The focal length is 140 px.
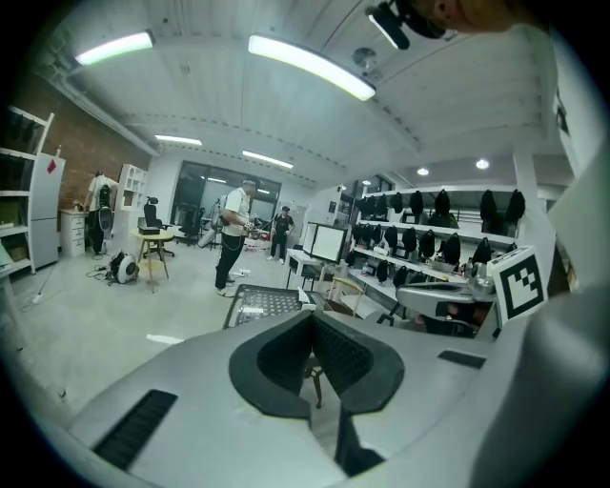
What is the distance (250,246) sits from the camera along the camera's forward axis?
4.367 m

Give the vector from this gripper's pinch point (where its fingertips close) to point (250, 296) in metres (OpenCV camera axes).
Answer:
(-0.366, 0.286, 0.714)

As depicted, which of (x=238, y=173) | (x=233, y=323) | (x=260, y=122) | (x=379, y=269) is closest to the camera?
(x=233, y=323)

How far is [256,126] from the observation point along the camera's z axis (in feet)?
7.334

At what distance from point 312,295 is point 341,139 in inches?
103.34

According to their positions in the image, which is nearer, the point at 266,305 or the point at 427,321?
the point at 427,321

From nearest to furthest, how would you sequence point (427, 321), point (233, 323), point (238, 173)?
point (427, 321)
point (233, 323)
point (238, 173)

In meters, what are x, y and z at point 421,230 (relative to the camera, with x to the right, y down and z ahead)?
(1.154, -0.123, 1.236)

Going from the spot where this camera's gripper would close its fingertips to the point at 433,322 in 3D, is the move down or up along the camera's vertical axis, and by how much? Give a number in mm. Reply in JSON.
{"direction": "down", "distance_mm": 55}

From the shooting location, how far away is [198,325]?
1.147 meters

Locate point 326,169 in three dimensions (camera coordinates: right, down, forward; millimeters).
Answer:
(492, -1957, 3581)

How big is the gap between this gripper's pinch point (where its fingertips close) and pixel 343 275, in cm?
213.8

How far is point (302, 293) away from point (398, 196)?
1.536 meters

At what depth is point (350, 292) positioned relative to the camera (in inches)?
103.85

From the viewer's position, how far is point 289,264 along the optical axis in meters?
2.452

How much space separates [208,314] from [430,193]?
9.183ft

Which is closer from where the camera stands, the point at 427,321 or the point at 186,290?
the point at 427,321

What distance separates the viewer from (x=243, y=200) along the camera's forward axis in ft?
5.328

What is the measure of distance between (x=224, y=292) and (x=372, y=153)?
136.82 inches

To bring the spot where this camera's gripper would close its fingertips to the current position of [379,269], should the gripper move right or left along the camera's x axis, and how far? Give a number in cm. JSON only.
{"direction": "right", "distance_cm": 84.0}

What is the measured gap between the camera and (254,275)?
8.800 ft

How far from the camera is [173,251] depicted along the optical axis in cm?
267.0

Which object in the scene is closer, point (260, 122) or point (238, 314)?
point (238, 314)

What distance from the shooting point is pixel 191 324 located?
111.2 cm

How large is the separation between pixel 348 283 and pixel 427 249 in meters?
0.862

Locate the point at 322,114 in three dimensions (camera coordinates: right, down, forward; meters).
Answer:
(0.219, -1.910, 1.728)

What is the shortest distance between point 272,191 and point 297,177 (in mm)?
1015
